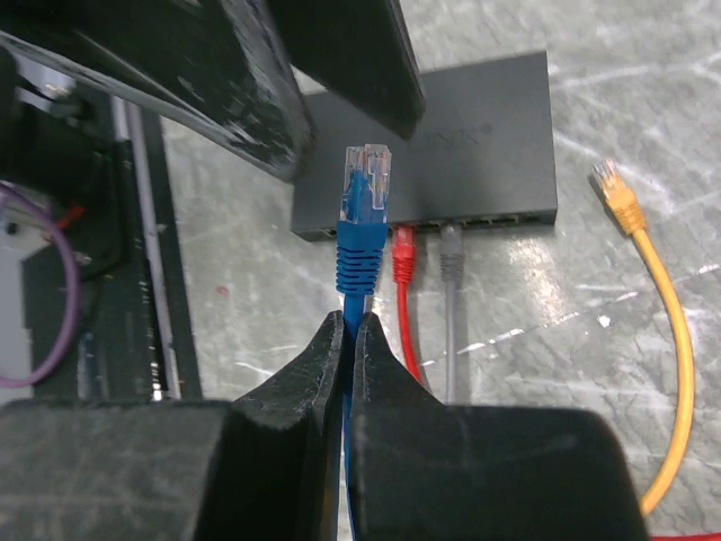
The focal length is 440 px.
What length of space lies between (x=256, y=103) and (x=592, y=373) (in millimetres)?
219

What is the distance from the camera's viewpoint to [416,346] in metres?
0.26

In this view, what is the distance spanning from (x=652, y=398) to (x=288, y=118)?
0.23 m

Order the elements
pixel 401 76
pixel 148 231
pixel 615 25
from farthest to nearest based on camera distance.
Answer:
pixel 148 231 > pixel 615 25 > pixel 401 76

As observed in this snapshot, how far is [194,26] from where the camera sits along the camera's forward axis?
0.09 metres

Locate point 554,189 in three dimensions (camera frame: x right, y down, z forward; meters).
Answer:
(0.099, -0.041, 0.234)

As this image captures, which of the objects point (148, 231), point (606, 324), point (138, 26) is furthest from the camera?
point (148, 231)

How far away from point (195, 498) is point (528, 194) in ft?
0.78

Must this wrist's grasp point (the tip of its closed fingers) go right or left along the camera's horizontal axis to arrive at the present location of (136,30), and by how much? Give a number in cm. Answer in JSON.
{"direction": "left", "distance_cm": 4.4}

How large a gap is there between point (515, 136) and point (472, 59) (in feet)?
0.28

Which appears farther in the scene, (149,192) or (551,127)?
(149,192)

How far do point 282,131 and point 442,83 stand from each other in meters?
0.21

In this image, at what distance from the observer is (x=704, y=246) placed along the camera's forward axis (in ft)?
0.75

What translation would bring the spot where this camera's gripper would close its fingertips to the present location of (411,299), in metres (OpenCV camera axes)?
(0.031, 0.001, 0.123)

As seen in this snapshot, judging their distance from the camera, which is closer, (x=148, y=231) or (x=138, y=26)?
(x=138, y=26)

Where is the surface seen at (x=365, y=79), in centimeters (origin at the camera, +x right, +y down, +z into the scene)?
(-0.1, -5.6, 13.1)

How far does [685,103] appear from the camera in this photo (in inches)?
9.73

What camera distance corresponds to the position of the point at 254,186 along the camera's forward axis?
333 millimetres

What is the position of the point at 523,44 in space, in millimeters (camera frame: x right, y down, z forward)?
(101, -146, 288)

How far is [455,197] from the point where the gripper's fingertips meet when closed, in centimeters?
13.0

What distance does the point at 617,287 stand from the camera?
0.776ft

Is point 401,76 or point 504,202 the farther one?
point 504,202

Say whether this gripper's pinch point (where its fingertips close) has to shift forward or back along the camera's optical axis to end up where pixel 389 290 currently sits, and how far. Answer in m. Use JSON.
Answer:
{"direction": "forward", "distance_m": 0.129}

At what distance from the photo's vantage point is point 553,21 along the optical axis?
0.933ft

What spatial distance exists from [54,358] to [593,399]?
377mm

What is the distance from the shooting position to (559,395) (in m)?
0.23

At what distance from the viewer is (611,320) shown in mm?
234
